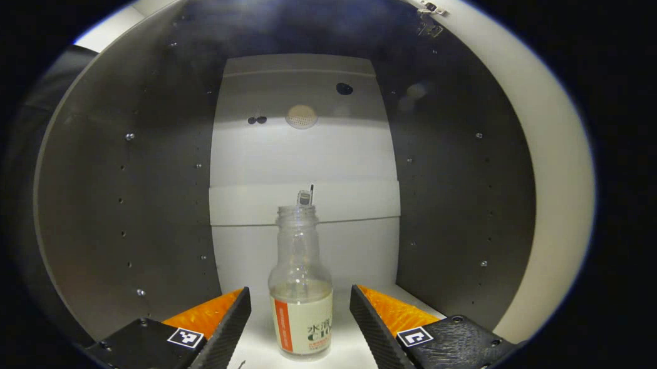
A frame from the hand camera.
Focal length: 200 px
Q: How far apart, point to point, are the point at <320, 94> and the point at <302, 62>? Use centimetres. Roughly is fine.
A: About 12 cm.
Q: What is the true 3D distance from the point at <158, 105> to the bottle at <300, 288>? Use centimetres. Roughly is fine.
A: About 25 cm.
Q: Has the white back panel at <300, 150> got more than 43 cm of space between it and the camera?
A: No.
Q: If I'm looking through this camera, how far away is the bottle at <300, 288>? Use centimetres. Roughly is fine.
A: About 14 cm.
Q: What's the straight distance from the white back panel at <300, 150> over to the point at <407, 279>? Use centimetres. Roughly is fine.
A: About 32 cm.
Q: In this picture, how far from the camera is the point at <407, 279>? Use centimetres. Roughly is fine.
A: About 30 cm.
